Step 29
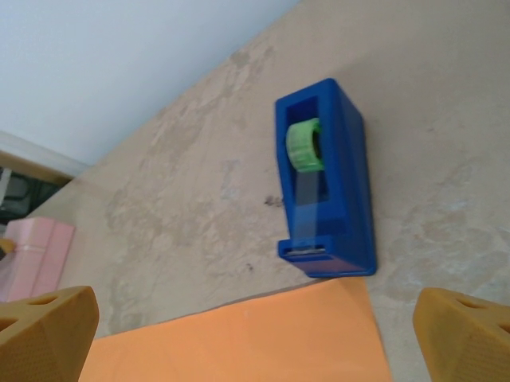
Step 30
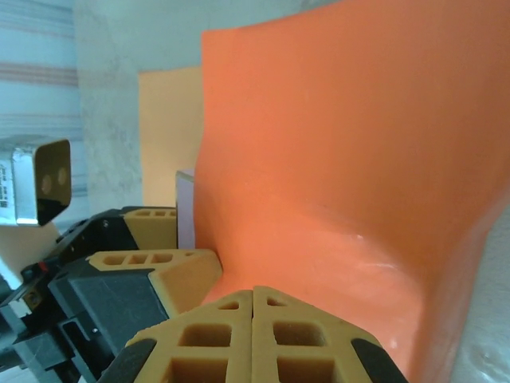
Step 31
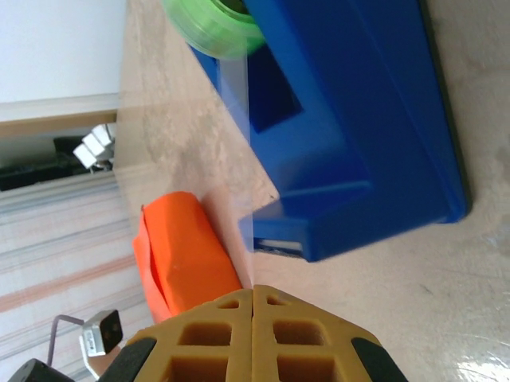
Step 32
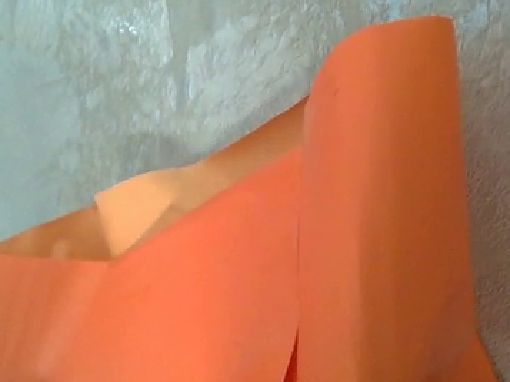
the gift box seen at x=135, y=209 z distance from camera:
7 inches.
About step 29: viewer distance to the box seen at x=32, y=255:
21 inches.
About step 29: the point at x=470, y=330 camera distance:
3 inches.
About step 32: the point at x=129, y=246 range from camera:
7 inches.
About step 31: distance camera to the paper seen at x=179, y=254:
11 inches.
